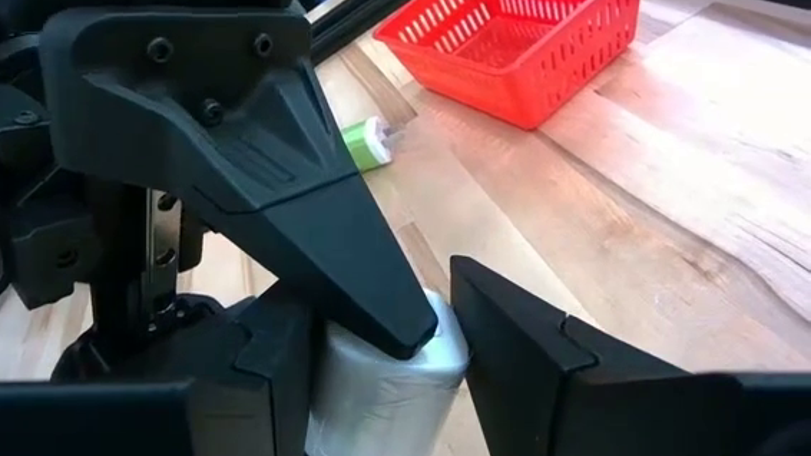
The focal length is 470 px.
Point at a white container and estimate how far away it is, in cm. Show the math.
Location: (387, 372)
Edge pixels: (320, 366), (458, 392)
Apparent span = sqrt((458 - 320)^2 + (392 - 366)^2) = 140 px
True span ≈ 2.7 cm
Depth = focal length * true span / apparent span = 470 * 2.7 / 140 = 9.1 cm
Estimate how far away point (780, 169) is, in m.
0.193
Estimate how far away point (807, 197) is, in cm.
18.2
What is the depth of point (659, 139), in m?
0.232
